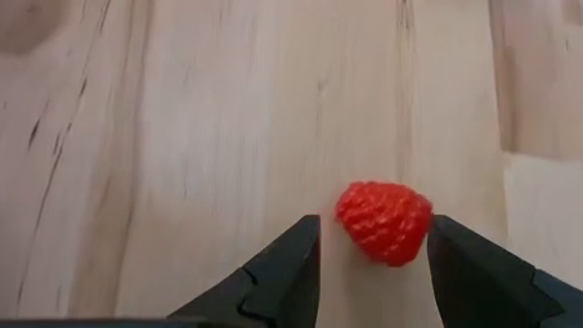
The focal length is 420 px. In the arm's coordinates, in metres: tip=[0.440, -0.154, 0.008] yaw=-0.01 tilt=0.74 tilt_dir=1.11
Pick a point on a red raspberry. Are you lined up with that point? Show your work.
Red raspberry: pixel (382, 211)
Where the gripper would land, going straight down: (377, 238)
Gap right in the picture ~ 0.001 m
Gap up in the picture ~ 0.007 m
Picture right, in the arm's axes = (cos(yaw), sin(yaw)) = (cos(-0.01), sin(-0.01)) = (1.000, -0.010)
Picture up, in the arm's axes = (-sin(yaw), cos(yaw)) = (0.010, 1.000)
Move = gap right * picture right + gap up * picture up = 0.001 * (1.000, -0.010) + 0.007 * (0.010, 1.000) = (0.001, 0.007) m
Goal = tip + move = (0.440, -0.154) + (0.001, 0.007) = (0.441, -0.147) m
Length of the move = sqrt(0.001**2 + 0.007**2) = 0.007 m
Lined up (within 0.02 m)? 0.007 < 0.02, so yes
